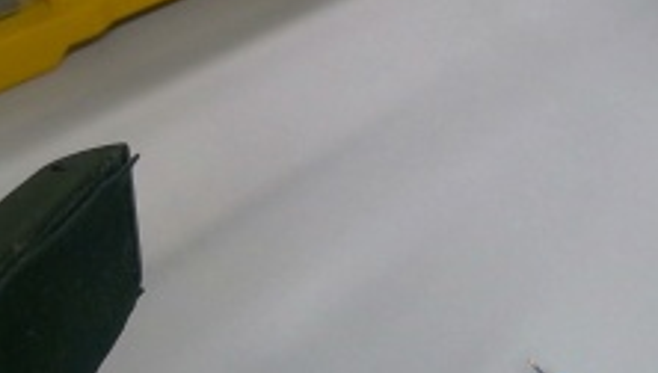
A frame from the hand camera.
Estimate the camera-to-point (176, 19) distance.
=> 31.2 cm
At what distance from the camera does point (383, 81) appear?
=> 28.5 cm
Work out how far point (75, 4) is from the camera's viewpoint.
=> 27.9 cm
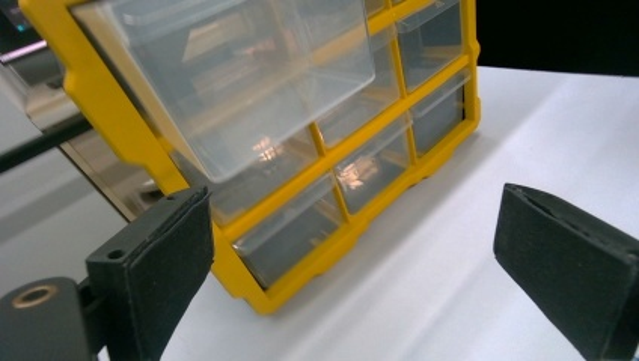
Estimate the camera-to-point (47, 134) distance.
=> 86.3 cm
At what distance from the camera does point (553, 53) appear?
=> 88.5 cm
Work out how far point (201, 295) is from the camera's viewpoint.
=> 38.6 cm
